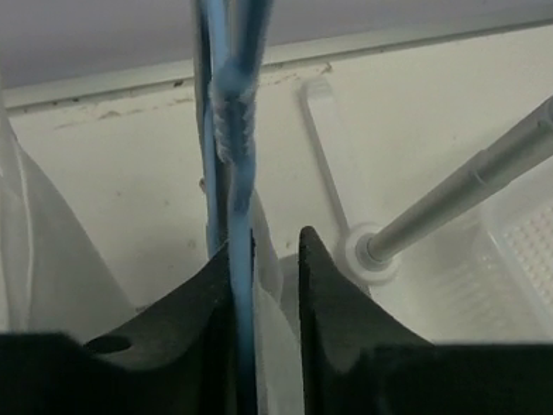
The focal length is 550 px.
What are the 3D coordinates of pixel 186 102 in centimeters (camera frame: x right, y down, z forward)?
(-9.0, -10.6, 55.4)

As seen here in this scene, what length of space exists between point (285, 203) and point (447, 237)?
0.17m

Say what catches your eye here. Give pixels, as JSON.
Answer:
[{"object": "thin light-blue hanger", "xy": [232, 120]}]

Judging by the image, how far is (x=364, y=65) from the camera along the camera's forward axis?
59.8 cm

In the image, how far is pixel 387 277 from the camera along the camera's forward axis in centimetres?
50.6

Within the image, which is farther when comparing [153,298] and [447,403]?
[153,298]

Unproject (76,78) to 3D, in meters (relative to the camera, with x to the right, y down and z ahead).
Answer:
(-0.199, -0.129, 0.549)

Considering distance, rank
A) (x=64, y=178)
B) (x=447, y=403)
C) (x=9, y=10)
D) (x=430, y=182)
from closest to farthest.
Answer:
(x=447, y=403), (x=9, y=10), (x=64, y=178), (x=430, y=182)

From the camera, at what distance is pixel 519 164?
26.5 cm

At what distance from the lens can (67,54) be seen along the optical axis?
0.53m

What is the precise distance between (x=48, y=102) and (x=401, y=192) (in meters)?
0.36

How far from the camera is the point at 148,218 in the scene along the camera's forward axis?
0.52 m

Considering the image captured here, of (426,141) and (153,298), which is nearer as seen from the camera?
(153,298)

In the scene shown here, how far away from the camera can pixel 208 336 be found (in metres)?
0.08

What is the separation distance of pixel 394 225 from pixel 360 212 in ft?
0.36

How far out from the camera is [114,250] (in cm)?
50.2

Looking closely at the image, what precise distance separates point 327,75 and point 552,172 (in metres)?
0.25

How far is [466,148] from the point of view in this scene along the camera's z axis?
585 millimetres
